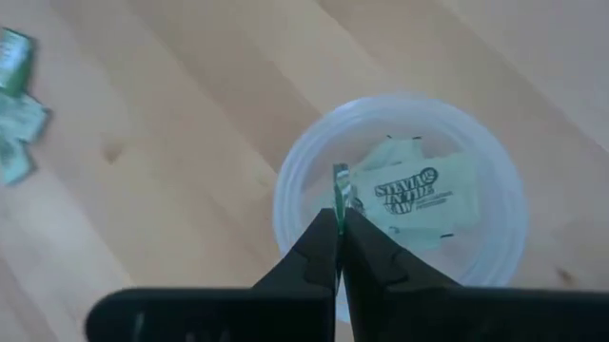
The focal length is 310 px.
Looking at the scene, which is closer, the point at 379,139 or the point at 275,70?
the point at 379,139

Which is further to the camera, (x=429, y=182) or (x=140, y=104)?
(x=140, y=104)

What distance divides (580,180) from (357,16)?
150 mm

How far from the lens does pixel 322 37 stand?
0.189 m

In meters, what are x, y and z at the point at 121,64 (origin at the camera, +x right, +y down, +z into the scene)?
(-0.135, -0.079, 0.227)

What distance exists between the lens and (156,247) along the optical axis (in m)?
0.224

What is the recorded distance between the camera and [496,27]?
0.165 metres

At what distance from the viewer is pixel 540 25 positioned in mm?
160

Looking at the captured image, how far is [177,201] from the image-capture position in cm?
21.8

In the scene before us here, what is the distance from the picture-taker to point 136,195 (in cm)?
22.7

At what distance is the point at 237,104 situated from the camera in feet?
0.672

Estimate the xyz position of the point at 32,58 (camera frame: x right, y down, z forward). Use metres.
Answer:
(-0.218, -0.091, 0.247)

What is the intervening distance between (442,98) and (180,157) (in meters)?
0.173

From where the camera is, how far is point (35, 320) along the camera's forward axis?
0.833ft

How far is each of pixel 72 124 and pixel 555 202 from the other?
1.075ft

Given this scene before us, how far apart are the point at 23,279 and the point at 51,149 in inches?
4.47

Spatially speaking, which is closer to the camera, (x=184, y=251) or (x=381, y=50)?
(x=381, y=50)
